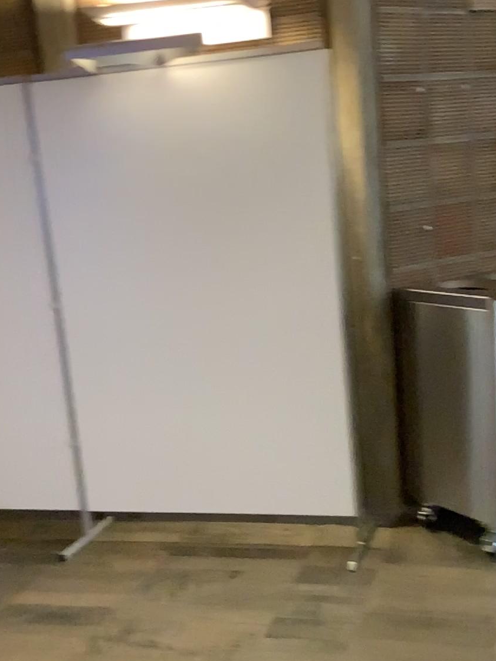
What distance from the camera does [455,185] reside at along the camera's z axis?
3973 millimetres

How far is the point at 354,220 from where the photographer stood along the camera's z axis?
146 inches

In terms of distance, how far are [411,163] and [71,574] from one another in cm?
215

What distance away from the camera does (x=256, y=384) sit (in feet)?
12.3

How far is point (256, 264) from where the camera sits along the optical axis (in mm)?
3652

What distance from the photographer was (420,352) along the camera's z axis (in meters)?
3.83

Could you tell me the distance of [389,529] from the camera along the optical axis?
388cm

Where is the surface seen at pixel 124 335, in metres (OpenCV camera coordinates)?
(-0.51, 0.02, 3.88)

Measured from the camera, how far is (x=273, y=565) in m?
3.64

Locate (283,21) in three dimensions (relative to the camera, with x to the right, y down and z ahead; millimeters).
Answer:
(137, -1194, 3654)

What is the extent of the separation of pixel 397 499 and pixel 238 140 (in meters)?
1.65

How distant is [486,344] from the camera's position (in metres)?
3.34

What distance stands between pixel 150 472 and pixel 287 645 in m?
1.18

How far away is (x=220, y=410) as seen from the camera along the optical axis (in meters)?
3.82

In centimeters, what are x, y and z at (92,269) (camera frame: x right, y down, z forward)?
(-63, -25, 387)
